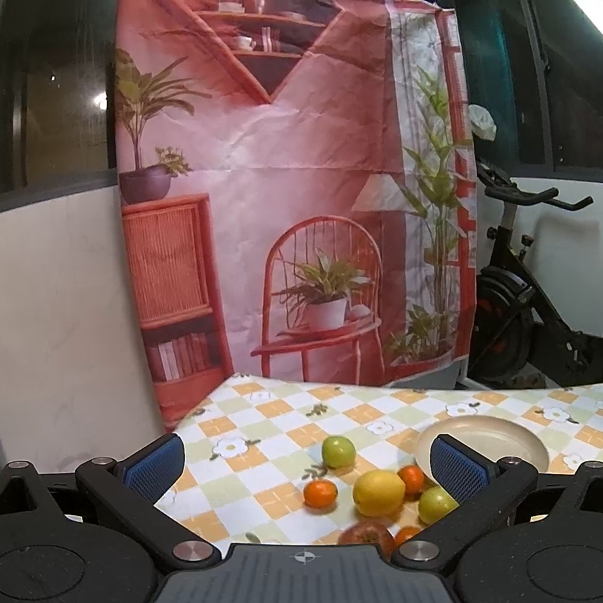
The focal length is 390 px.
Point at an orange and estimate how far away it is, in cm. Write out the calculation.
Position in the image: (320, 492)
Opposite edges: (303, 494), (337, 494)
Size in pixels = 337 - 303 = 34 px
True size ≈ 4.1 cm
Depth = focal length · true size / size in pixels = 390 · 4.1 / 34 = 47.0 cm
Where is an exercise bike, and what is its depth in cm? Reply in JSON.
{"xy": [520, 327], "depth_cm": 139.4}
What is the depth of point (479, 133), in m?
1.569
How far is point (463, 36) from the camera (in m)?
1.575
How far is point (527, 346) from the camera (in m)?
1.398
